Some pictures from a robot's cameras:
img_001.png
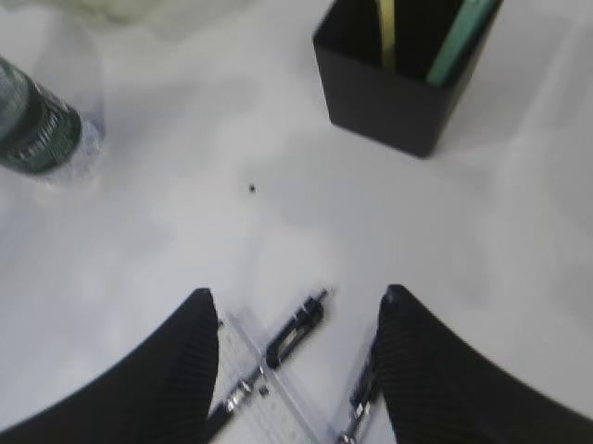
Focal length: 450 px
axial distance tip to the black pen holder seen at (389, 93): 13.1 cm
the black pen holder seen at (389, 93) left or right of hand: Right
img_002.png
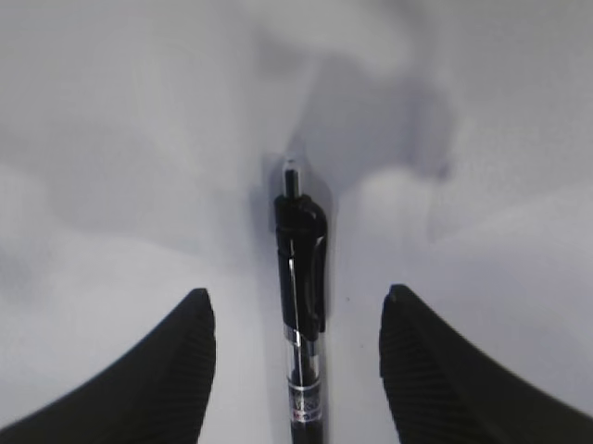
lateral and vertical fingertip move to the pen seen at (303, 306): Right: 0.3 cm, down: 1.7 cm
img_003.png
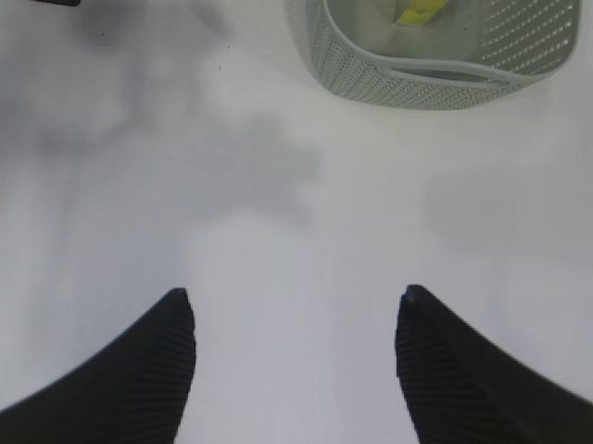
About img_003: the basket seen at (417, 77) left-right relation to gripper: Right
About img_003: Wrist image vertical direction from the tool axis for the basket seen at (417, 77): Up
